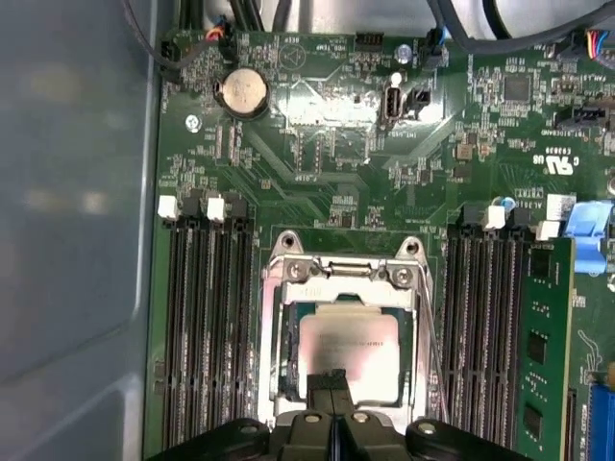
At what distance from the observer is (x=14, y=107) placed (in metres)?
0.097

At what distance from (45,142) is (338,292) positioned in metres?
0.118

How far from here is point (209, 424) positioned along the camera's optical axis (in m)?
0.172

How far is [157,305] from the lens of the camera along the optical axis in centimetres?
17.3

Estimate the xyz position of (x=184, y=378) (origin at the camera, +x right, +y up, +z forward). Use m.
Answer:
(-0.055, -0.066, 0.172)

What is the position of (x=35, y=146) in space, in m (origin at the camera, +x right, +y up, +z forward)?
(-0.075, 0.024, 0.105)

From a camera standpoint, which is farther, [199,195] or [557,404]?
[199,195]

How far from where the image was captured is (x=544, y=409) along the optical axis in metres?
0.147

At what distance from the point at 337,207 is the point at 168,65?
0.308ft

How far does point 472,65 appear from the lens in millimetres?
172

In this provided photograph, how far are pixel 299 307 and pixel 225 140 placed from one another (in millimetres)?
83

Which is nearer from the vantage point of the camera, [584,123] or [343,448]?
[343,448]

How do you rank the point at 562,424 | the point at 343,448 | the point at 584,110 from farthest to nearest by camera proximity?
the point at 584,110, the point at 562,424, the point at 343,448

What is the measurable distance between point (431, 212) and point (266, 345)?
0.313 ft

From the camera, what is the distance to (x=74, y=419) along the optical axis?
0.129 m

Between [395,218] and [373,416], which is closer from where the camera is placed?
[373,416]

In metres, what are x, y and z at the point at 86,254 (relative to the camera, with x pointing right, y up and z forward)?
(-0.076, -0.007, 0.131)

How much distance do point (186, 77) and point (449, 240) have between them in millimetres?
141

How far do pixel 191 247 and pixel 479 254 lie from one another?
12.7 cm

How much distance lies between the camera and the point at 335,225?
0.173 m

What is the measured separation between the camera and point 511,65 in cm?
17.1

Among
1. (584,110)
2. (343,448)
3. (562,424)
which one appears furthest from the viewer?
(584,110)

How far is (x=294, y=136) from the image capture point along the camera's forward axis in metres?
0.174
